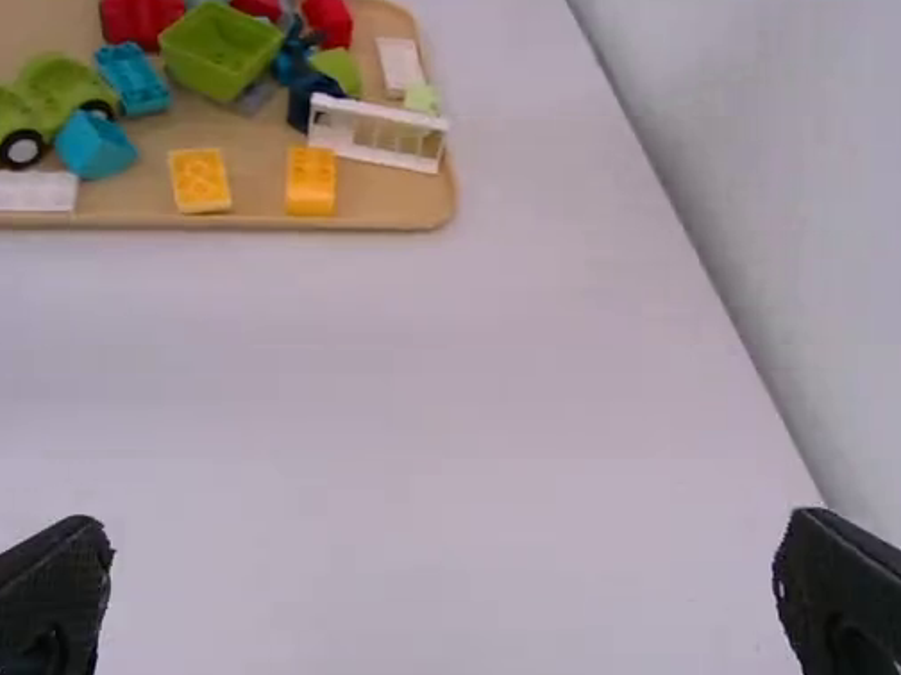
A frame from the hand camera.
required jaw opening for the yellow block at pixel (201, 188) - 32 millimetres
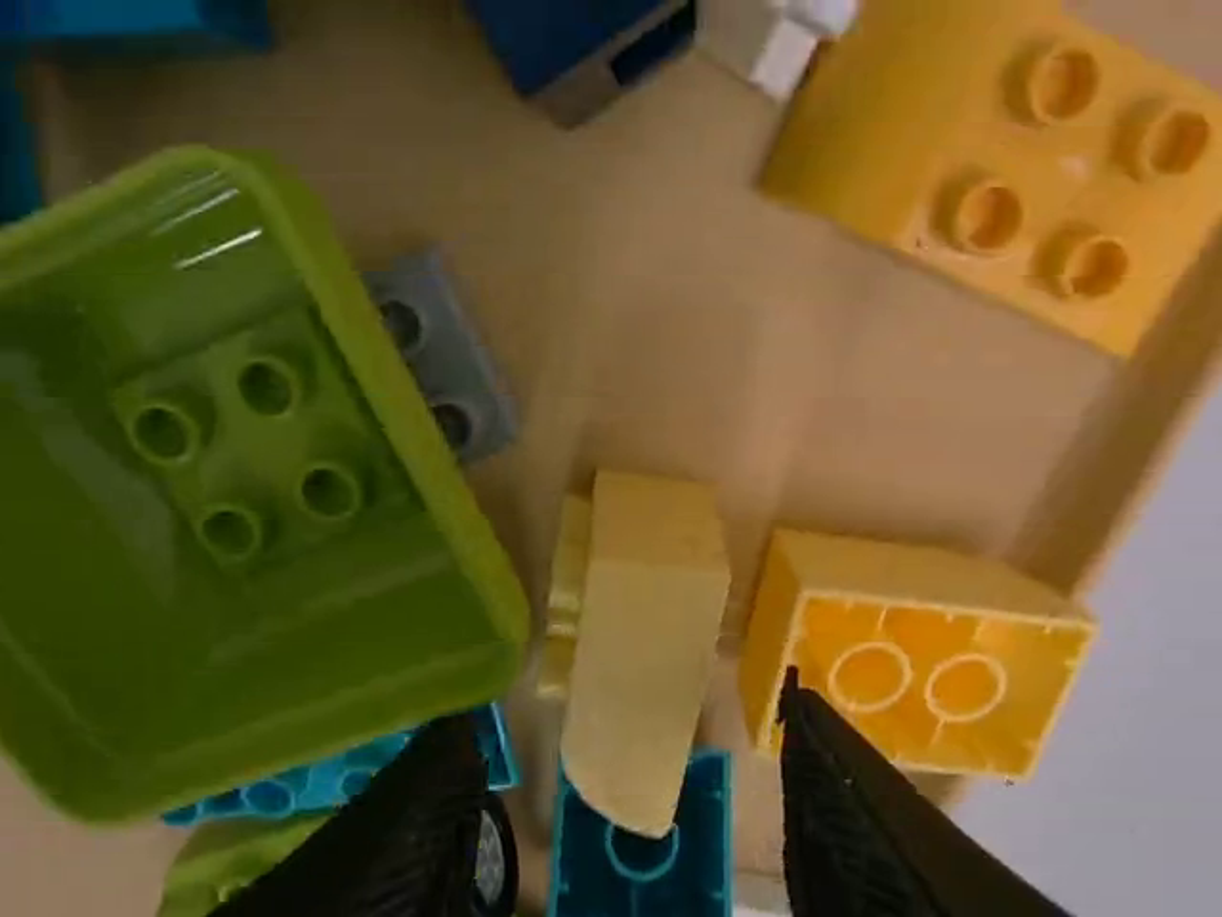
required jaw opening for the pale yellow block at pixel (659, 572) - 19 millimetres
